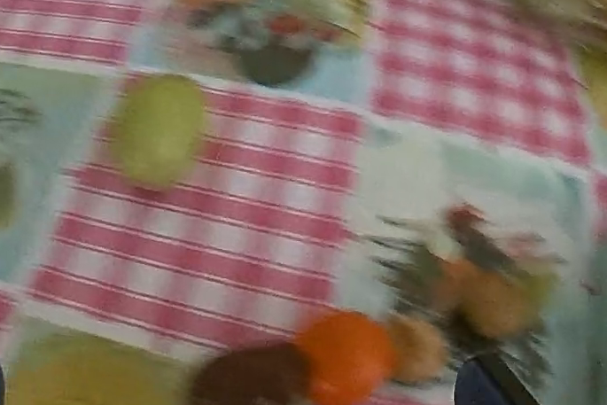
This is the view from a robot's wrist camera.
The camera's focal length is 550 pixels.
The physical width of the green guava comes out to 39 millimetres.
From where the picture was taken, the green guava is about 211 millimetres away.
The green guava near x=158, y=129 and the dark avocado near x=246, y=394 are 105 millimetres apart.
